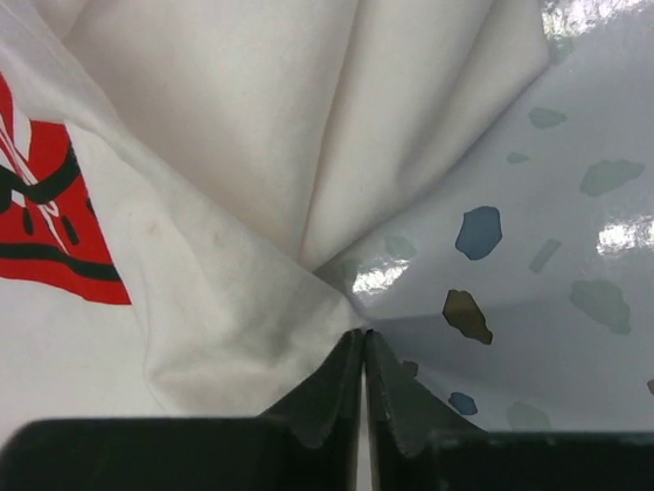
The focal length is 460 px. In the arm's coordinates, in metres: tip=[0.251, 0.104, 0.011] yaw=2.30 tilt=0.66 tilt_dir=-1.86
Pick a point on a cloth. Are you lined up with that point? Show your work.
Cloth: at (187, 154)
Spot straight below the gripper: (366, 338)
Gap right in the picture: about -0.046 m
Gap up in the picture: about 0.058 m
Picture right, in the arm's axes = (cos(yaw), sin(yaw)) = (cos(2.30), sin(2.30)) = (-0.666, 0.746)
Picture up, in the arm's axes = (-sin(yaw), cos(yaw)) = (-0.746, -0.666)
Move = gap right * picture right + gap up * picture up = -0.046 * (-0.666, 0.746) + 0.058 * (-0.746, -0.666) = (-0.013, -0.073) m
Target = tip + move = (0.251, 0.104) + (-0.013, -0.073) = (0.238, 0.031) m
Distance to move = sqrt((-0.013)^2 + (-0.073)^2) = 0.074 m
Lined up (within 0.02 m)? 0.074 >= 0.02, so no
